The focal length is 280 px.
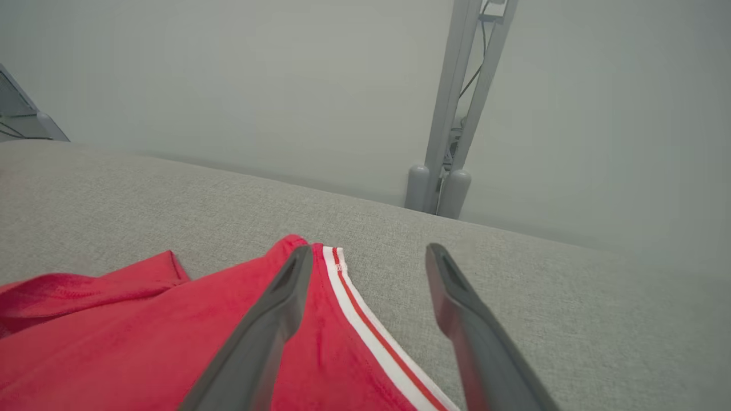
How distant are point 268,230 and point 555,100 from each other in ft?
1.361

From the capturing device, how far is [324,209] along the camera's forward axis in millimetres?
283

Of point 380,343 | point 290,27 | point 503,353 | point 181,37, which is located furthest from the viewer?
point 181,37

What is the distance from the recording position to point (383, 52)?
40.1cm

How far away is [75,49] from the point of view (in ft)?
1.839

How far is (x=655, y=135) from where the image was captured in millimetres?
370

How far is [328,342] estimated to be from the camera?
0.183 m

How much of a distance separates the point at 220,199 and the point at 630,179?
578 mm

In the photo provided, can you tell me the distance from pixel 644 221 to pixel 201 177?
2.214ft

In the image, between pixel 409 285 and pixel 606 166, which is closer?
pixel 409 285

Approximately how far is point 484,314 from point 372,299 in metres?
0.138

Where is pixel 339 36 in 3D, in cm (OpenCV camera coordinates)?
(-3.7, -28.2, 40.8)

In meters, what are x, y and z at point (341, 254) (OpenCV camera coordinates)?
(-0.019, 0.022, 0.237)

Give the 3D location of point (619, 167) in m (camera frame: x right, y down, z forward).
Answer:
(0.388, -0.093, 0.416)

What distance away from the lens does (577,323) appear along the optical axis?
195 millimetres

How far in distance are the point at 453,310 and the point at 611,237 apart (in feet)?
1.983

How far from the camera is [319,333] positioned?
7.38 inches

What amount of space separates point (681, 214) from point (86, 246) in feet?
2.547

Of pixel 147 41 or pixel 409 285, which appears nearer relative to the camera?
pixel 409 285

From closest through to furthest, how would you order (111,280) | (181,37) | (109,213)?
(111,280), (109,213), (181,37)

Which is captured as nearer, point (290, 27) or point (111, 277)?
point (111, 277)

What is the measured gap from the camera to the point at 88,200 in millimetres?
286

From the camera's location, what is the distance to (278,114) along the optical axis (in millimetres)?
538
